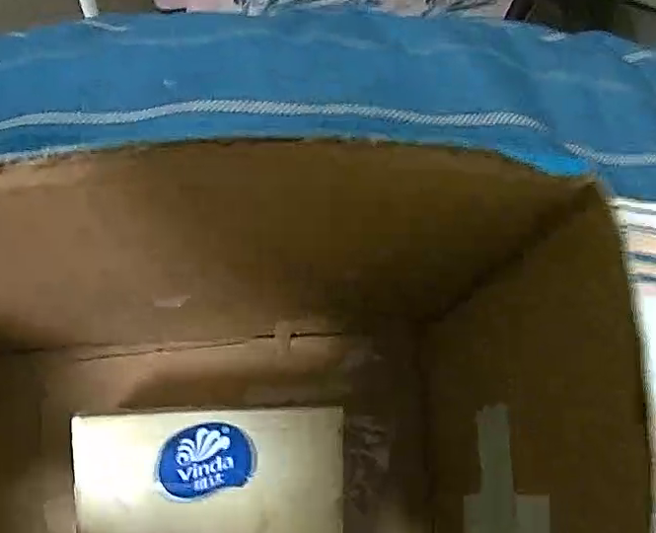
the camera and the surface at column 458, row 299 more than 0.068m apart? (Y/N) Y
